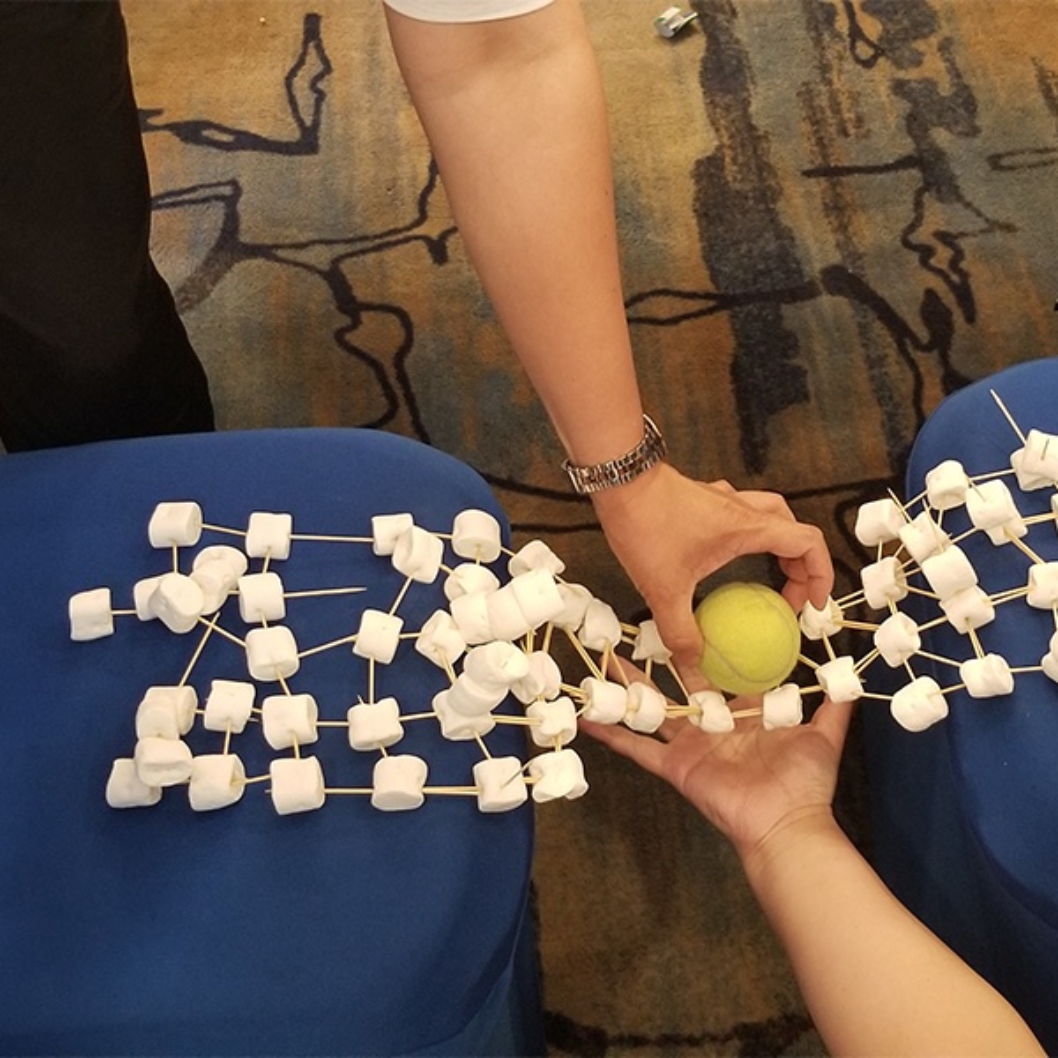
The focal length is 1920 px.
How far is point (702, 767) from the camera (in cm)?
116.9
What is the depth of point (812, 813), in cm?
114.0
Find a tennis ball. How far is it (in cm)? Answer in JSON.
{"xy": [746, 637], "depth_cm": 111.0}
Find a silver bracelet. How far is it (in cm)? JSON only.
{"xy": [619, 464], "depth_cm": 108.0}
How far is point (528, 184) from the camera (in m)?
1.014
